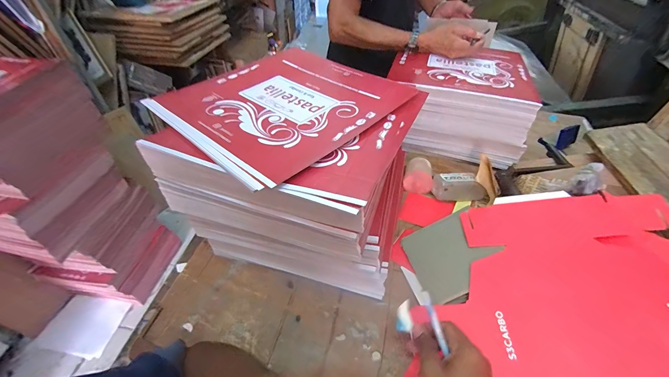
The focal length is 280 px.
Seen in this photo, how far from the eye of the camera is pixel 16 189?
79.4cm

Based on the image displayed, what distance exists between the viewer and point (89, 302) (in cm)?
125.9

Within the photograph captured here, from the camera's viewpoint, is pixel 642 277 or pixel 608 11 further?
pixel 608 11

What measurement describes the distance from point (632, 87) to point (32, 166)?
1819mm

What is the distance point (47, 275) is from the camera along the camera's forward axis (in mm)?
1160

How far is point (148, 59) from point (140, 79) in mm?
135

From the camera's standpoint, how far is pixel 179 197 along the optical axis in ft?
1.507

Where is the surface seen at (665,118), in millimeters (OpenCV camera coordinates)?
(745, -157, 642)

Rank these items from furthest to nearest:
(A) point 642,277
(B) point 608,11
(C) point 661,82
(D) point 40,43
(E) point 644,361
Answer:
1. (D) point 40,43
2. (B) point 608,11
3. (C) point 661,82
4. (A) point 642,277
5. (E) point 644,361

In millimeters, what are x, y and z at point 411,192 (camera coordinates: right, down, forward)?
(178, 9, 659)

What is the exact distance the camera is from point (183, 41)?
5.083 ft

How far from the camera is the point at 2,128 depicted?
2.335ft

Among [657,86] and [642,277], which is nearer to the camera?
[642,277]

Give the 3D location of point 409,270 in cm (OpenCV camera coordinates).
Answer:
(13.7, 15.0, 52.2)

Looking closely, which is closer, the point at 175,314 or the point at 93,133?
the point at 175,314

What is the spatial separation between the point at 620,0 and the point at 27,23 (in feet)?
7.022

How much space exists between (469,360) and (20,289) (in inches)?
63.50

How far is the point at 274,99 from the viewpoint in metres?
0.493

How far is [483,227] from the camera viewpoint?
0.527m

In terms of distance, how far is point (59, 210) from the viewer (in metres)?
0.892

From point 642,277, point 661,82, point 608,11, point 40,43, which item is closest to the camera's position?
point 642,277

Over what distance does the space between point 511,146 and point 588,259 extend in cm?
28.7

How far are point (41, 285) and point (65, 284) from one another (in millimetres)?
79
